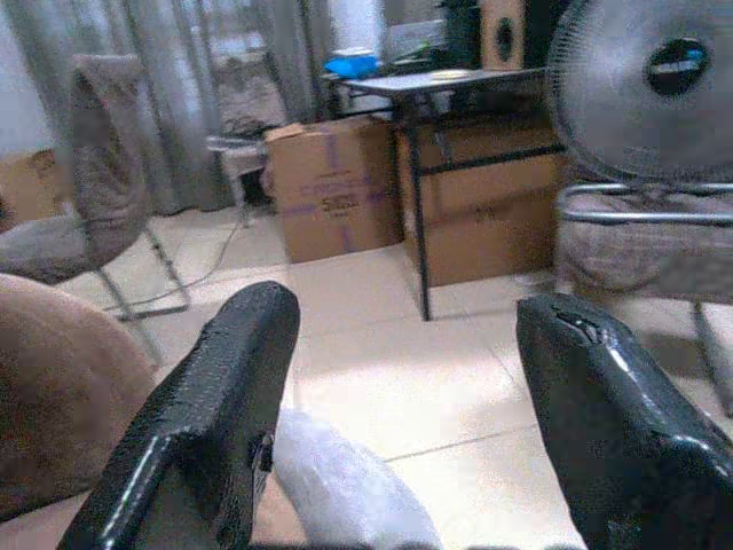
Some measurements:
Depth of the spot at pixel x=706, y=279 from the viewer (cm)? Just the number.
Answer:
86
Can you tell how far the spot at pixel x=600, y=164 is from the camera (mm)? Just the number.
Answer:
1003
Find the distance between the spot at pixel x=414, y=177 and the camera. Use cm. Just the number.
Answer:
129
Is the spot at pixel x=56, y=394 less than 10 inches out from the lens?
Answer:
No
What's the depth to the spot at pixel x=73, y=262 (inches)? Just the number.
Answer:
48
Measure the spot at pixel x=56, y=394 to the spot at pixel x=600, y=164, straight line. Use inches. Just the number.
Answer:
41
